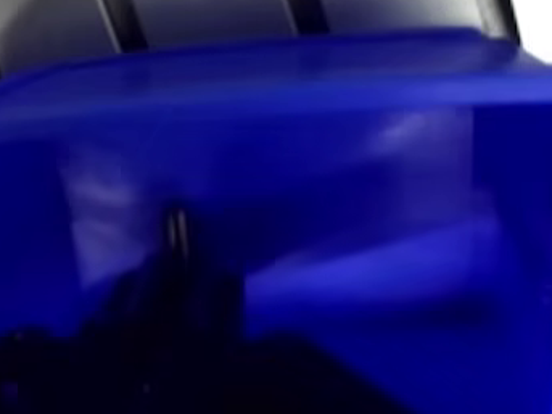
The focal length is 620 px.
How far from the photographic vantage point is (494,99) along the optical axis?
89 mm

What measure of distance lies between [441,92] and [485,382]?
103 millimetres

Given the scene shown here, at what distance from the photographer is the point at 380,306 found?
18.9 cm

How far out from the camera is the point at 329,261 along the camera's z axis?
0.18 meters

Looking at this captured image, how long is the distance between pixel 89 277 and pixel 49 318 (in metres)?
0.02

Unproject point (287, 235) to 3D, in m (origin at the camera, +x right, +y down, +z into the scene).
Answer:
(0.003, 0.009, 0.183)

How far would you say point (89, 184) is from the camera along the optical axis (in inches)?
7.33

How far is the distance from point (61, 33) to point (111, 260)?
0.244 ft

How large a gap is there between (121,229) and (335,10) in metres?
0.09

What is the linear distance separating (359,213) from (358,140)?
0.87 inches

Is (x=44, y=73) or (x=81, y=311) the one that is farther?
(x=81, y=311)

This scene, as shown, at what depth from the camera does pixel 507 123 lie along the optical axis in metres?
0.15

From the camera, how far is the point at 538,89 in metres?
0.09

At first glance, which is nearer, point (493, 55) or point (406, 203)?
point (493, 55)

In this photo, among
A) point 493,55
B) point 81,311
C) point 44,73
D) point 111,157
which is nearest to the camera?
point 493,55

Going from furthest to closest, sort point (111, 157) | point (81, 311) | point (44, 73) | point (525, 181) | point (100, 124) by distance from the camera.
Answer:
point (81, 311) → point (111, 157) → point (44, 73) → point (525, 181) → point (100, 124)

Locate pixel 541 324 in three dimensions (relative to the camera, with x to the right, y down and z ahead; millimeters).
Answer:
(60, 27, 130)

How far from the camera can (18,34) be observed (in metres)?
0.17

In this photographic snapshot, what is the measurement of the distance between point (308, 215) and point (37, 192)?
0.08 m

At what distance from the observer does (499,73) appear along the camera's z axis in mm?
90

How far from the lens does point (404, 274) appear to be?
0.604ft

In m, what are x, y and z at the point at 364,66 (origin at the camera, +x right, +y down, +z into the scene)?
(0.015, -0.024, 0.104)

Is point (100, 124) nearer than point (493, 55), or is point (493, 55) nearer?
point (100, 124)
